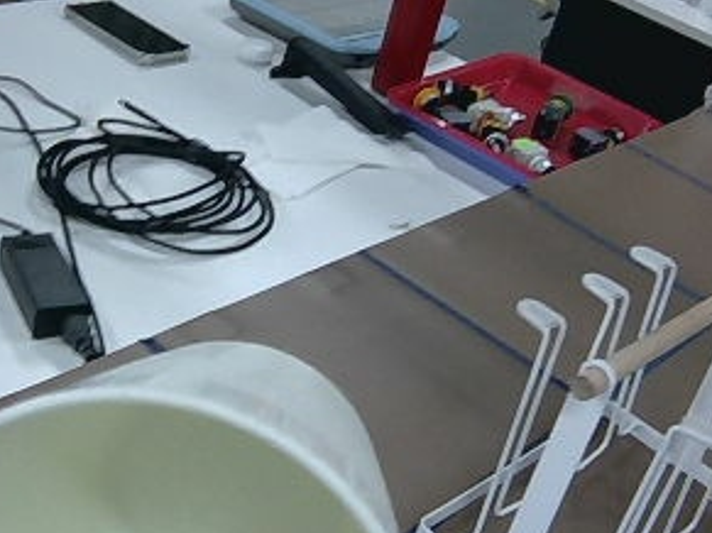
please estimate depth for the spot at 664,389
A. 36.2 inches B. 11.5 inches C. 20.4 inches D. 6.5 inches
A
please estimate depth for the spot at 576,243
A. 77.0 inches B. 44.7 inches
B
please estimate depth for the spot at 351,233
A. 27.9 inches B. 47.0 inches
B
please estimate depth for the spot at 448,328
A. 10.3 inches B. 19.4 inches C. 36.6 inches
C
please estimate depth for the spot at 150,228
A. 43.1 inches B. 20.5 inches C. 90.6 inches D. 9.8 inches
A
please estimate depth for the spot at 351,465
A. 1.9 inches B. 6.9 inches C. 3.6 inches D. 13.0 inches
B
